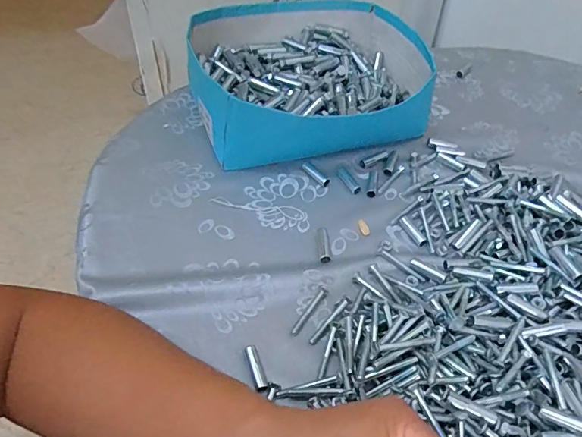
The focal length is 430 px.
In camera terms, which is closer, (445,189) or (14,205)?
(445,189)

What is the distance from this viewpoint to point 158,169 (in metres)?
0.53

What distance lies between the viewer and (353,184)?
0.52 metres

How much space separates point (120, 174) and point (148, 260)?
0.14 meters

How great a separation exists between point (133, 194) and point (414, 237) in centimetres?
31.5

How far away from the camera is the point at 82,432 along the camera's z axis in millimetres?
287

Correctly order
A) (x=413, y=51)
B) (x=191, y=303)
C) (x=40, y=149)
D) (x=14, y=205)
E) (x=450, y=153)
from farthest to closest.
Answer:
(x=40, y=149) > (x=14, y=205) > (x=413, y=51) > (x=450, y=153) > (x=191, y=303)

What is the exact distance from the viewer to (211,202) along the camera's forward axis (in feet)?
1.61

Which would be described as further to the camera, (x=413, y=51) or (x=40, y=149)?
(x=40, y=149)

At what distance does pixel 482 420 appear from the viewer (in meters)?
0.31

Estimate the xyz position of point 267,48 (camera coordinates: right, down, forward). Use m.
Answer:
(-0.031, -0.237, 0.637)

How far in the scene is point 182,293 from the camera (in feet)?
1.33

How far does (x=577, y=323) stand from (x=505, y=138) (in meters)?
0.31

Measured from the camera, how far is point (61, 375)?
0.29 metres

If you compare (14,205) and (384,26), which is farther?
(14,205)

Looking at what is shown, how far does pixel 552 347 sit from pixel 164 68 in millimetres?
1179

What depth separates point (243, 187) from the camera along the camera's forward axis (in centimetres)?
50.7

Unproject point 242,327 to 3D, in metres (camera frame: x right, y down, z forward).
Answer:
(-0.044, 0.100, 0.394)

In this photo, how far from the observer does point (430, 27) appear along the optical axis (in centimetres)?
131.5

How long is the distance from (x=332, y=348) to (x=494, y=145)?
38.8cm

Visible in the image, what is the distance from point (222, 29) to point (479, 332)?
50.6 cm

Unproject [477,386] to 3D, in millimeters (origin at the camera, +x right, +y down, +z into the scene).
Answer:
(151, 136, 329)

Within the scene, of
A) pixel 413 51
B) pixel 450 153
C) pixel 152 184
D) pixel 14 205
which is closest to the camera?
pixel 152 184
